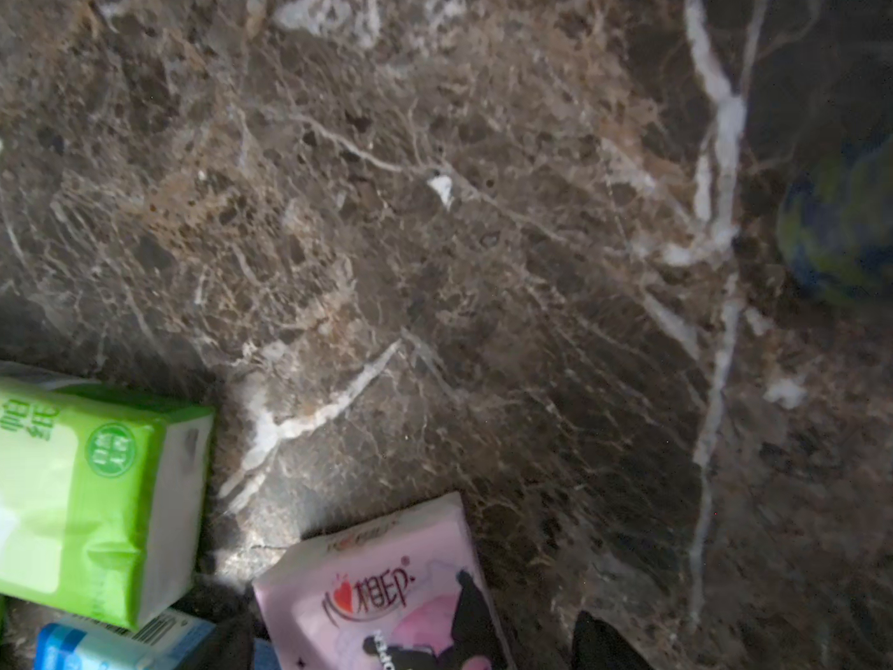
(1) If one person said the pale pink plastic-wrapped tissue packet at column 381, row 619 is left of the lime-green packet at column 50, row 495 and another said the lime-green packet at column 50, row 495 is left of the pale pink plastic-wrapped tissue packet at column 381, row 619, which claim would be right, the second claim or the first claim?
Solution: The second claim
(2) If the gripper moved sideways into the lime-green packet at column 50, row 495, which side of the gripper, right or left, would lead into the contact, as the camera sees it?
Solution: Left
